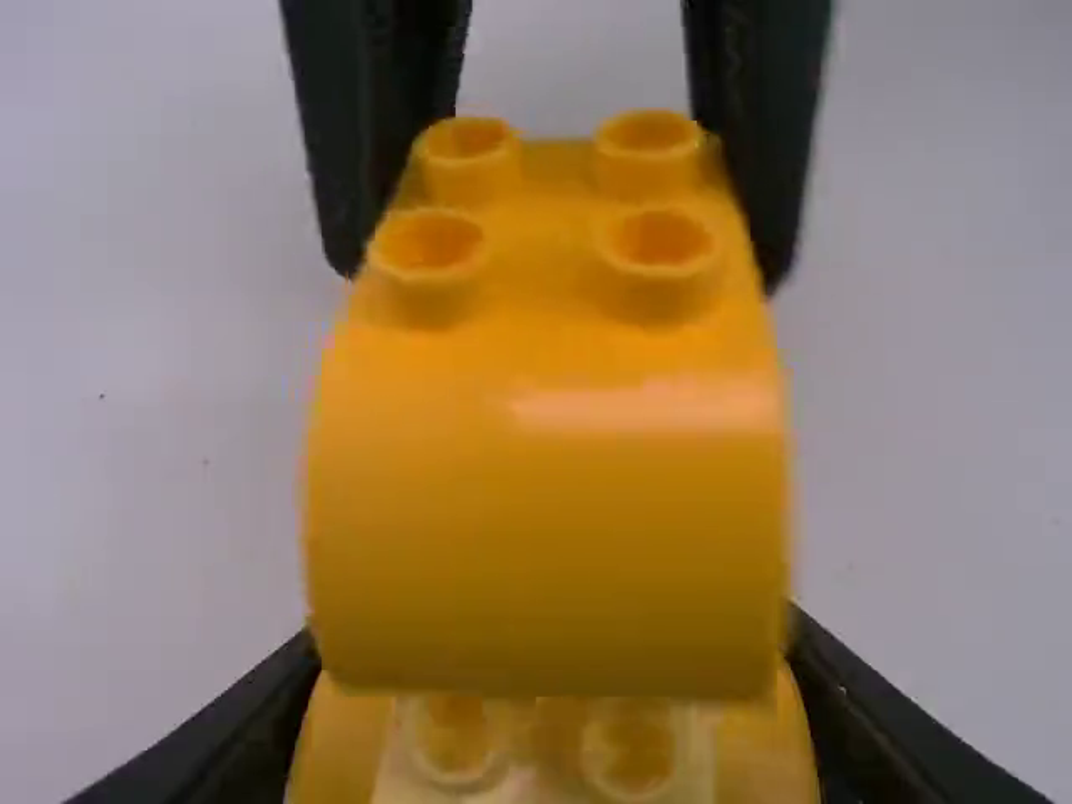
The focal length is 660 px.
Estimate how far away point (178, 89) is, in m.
0.227
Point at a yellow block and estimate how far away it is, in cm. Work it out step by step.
Location: (545, 478)
Edges: (315, 406), (783, 406)
Span in pixels = 783 - 315 = 468 px
Real span ≈ 3.3 cm
Distance = focal length * real span / span in pixels = 660 * 3.3 / 468 = 4.7 cm
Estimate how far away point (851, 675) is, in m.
0.067
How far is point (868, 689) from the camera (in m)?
0.064
